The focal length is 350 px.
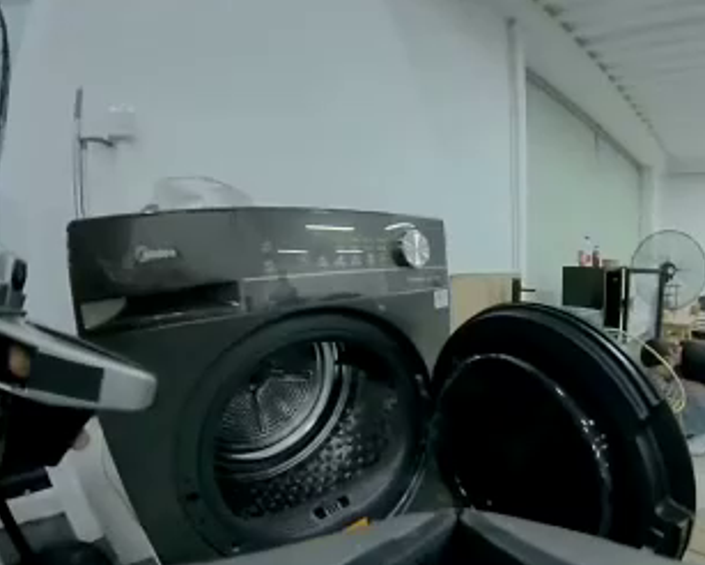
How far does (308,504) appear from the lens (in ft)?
1.929

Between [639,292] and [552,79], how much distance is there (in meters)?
1.995

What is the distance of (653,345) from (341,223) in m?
1.948

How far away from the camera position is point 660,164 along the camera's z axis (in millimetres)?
4093

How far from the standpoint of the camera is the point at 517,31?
2.004 metres

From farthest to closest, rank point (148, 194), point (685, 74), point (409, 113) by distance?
point (685, 74), point (409, 113), point (148, 194)

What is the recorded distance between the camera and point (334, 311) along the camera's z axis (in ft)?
1.759

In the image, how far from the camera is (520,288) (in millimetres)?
1897

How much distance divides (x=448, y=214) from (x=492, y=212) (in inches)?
14.81

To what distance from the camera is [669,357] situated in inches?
54.13

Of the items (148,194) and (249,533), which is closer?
(249,533)

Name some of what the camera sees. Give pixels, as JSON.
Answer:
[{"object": "drum", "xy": [288, 423]}]

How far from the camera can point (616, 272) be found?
213.1 cm

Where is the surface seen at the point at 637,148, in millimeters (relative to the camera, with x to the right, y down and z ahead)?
(3706, -2050, 3662)

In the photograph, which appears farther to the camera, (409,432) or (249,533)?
(409,432)

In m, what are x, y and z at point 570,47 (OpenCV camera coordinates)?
(1.631, -2.058, 2.296)

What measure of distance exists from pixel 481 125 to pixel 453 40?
1.653 ft

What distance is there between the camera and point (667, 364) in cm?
127.9
